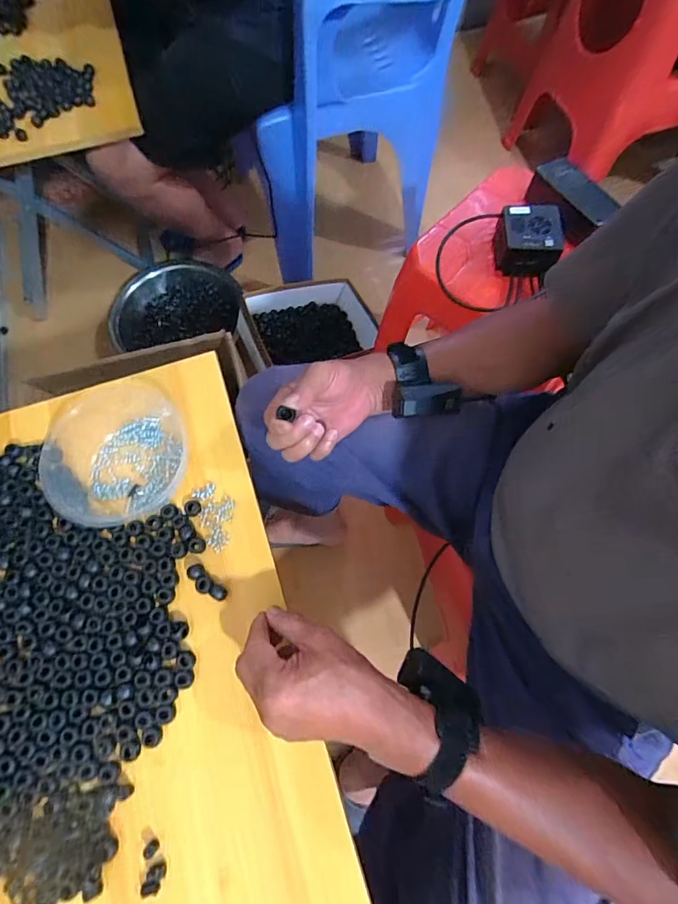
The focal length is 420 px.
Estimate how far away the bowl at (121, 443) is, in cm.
45.0
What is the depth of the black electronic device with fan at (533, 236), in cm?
56.4
